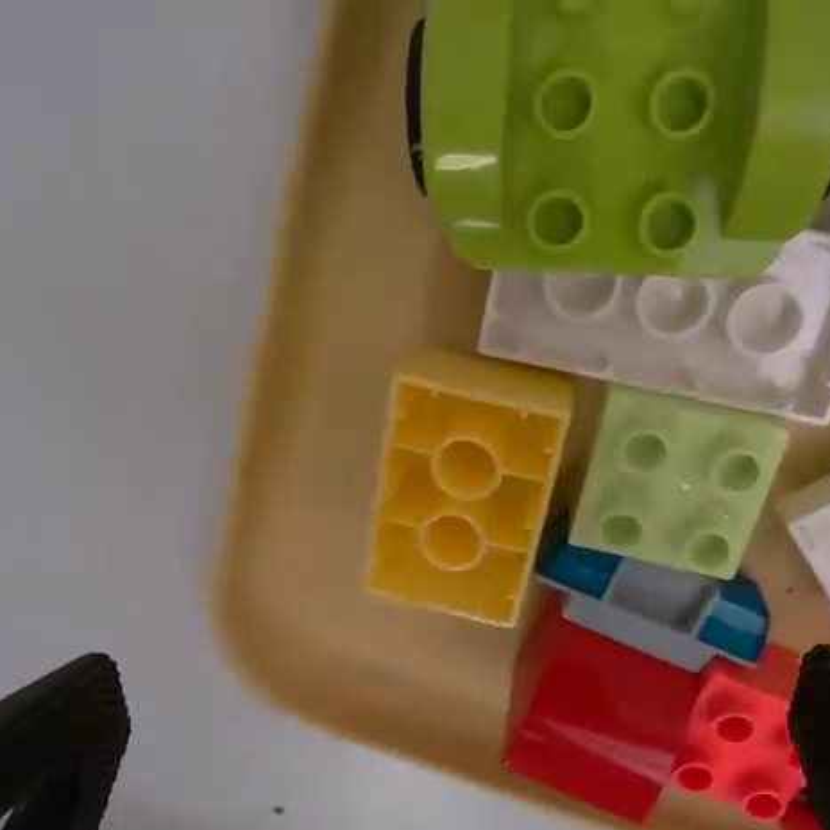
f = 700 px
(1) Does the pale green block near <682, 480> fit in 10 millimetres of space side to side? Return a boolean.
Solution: False
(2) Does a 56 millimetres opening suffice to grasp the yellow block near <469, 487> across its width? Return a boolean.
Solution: True
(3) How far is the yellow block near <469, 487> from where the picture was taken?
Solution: 139 millimetres
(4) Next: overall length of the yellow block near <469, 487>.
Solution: 53 millimetres
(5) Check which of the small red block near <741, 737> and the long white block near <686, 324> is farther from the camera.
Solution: The small red block
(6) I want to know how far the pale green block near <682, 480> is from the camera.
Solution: 136 millimetres
